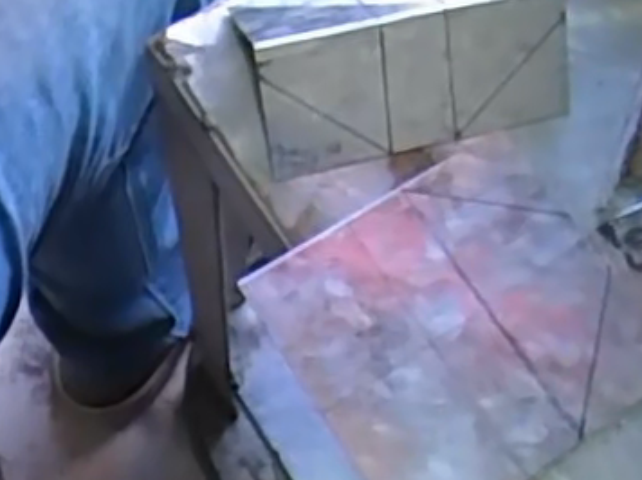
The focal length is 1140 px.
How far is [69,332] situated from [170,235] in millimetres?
142

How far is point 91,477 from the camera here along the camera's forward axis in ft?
2.844

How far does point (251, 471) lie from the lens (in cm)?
85.9

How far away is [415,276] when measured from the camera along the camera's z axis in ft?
1.165

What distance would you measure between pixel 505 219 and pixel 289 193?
2.69 inches

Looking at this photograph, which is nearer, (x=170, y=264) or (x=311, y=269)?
(x=311, y=269)

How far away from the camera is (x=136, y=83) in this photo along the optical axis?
45.8 centimetres

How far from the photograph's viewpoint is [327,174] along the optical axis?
1.197 feet

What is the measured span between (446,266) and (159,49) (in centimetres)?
11.8

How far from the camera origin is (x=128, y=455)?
2.841 ft

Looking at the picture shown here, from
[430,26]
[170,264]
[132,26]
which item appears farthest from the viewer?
[170,264]

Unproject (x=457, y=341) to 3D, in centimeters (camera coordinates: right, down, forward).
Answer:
(4.0, 3.0, 34.9)

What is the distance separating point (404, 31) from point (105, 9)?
12.4cm

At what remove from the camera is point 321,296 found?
35.2cm

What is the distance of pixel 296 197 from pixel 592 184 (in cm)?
9.4

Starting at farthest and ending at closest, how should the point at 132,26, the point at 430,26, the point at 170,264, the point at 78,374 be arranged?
the point at 78,374, the point at 170,264, the point at 132,26, the point at 430,26

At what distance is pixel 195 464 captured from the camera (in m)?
0.867

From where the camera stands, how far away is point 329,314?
0.350 meters

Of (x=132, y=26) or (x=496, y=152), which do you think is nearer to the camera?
(x=496, y=152)

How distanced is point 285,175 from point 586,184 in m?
0.096

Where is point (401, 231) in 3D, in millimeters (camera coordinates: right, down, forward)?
(25, -3, 360)

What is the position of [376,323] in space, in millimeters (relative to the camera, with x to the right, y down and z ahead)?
(16, 25, 350)

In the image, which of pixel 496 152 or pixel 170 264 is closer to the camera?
pixel 496 152
